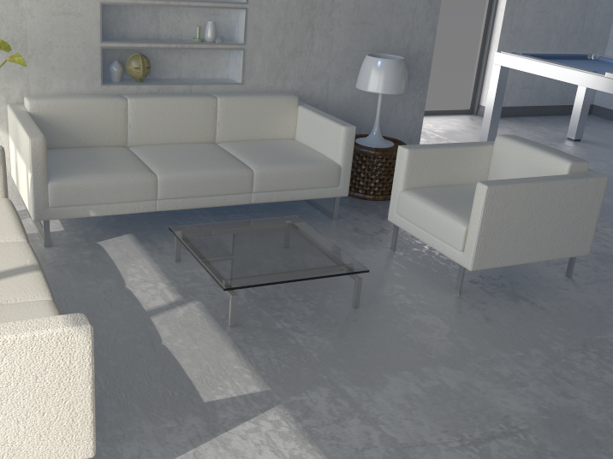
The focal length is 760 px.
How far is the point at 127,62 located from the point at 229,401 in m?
2.72

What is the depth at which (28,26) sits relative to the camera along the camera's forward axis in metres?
4.29

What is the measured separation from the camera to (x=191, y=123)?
4690mm

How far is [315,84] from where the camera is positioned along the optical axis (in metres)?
5.27

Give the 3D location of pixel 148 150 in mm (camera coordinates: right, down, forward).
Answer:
(-936, -471, 4484)

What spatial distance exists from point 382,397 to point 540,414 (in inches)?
23.6

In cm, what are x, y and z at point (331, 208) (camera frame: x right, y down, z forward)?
(16, -13, 494)

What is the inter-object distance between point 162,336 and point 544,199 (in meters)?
1.98

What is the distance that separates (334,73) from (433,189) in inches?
58.5

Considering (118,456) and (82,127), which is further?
(82,127)

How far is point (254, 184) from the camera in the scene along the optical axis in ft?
14.3

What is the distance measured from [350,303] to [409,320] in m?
0.30

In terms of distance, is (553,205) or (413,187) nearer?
(553,205)

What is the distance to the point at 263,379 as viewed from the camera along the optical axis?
115 inches

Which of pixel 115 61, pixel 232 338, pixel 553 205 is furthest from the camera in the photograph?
pixel 115 61

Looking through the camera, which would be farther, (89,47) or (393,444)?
(89,47)

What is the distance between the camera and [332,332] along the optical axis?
3.35m

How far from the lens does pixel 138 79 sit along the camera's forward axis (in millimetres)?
4777

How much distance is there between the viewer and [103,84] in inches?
181

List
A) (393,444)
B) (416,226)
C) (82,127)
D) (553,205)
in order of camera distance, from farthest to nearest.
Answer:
(82,127)
(416,226)
(553,205)
(393,444)

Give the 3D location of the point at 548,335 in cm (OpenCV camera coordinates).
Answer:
(111, 49, 351)

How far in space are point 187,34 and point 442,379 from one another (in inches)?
117

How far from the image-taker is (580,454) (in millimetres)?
2665
